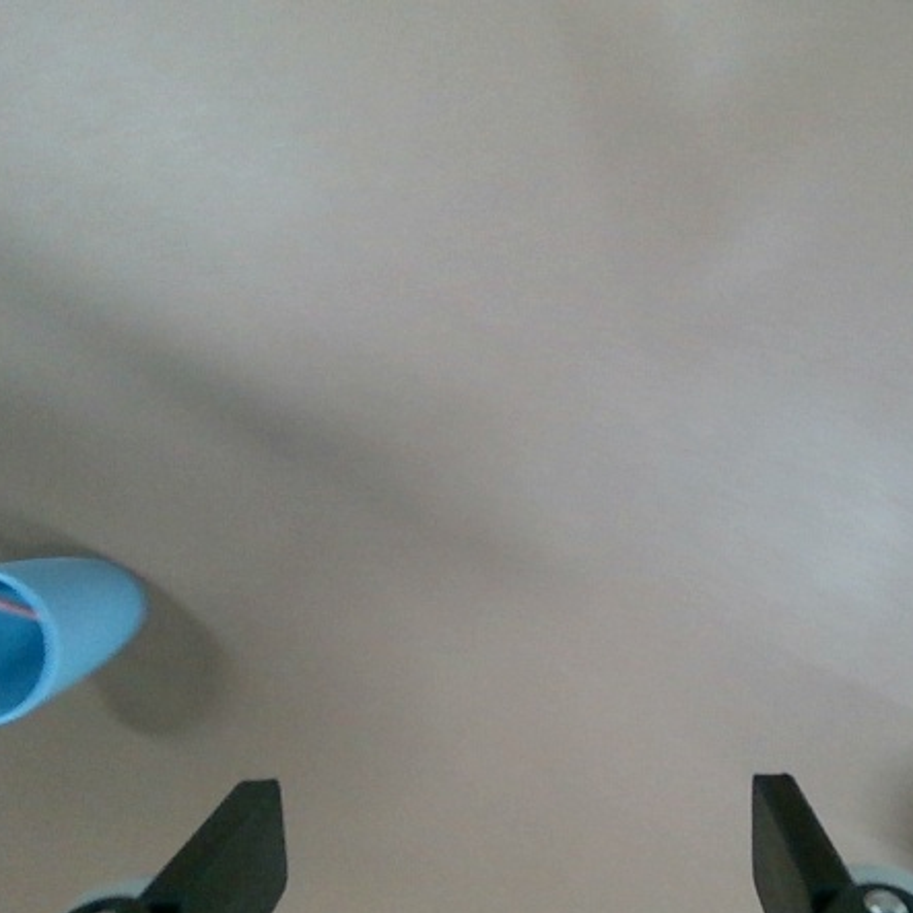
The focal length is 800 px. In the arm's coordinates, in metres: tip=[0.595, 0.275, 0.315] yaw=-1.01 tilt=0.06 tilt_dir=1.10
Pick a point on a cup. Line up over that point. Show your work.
Cup: pixel (23, 641)
Where the gripper would land: (568, 565)
Gap right in the image: about -0.304 m
Gap up in the image: about -0.035 m
Image right, in the arm's axes = (cos(yaw), sin(yaw)) = (cos(-1.01), sin(-1.01)) = (0.532, -0.847)
Image up, in the arm's axes = (-sin(yaw), cos(yaw)) = (0.847, 0.532)
Move = gap right * image right + gap up * image up = -0.304 * (0.532, -0.847) + (-0.035) * (0.847, 0.532) = (-0.191, 0.239) m
New position = tip + move = (0.595, 0.275) + (-0.191, 0.239) = (0.404, 0.514) m
Distance to move = sqrt((-0.191)^2 + 0.239^2) = 0.306 m
Lined up before moving (within 0.02 m)? 0.306 >= 0.02, so no
